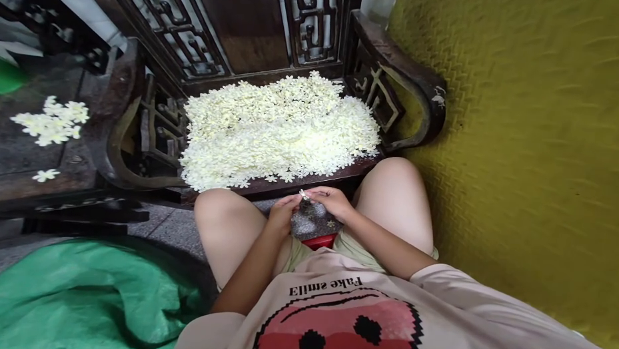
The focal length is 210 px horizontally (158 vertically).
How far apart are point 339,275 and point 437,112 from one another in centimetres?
40.7

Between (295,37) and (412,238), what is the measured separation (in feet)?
2.368

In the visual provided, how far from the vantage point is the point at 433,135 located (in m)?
0.405

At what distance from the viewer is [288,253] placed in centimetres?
41.1

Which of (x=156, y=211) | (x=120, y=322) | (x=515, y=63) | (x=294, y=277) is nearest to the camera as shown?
(x=515, y=63)

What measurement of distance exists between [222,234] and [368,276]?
0.273 metres

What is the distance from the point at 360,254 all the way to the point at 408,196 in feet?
0.585

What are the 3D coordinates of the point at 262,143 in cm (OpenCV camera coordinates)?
(-11.4, -9.9, 52.2)

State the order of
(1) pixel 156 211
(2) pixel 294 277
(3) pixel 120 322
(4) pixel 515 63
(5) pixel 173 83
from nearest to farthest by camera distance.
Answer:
1. (4) pixel 515 63
2. (2) pixel 294 277
3. (3) pixel 120 322
4. (5) pixel 173 83
5. (1) pixel 156 211

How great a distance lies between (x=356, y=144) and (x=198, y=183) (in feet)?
1.495

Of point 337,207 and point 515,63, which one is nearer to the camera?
point 515,63

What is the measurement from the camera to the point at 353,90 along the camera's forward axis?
70.1 cm

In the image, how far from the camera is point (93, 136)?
1.167 ft

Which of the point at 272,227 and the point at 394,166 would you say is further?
the point at 394,166

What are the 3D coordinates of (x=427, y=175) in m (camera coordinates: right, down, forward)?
(0.286, 0.004, 0.506)

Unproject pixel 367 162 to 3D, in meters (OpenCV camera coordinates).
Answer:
(0.167, -0.043, 0.610)

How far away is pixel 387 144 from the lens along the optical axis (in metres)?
0.596

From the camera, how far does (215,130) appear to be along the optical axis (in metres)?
0.638

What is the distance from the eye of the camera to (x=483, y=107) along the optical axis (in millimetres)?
318

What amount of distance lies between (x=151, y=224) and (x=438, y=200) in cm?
106.3

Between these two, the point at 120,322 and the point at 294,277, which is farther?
the point at 120,322

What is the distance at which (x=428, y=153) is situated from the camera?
1.591ft

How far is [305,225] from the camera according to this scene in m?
0.850
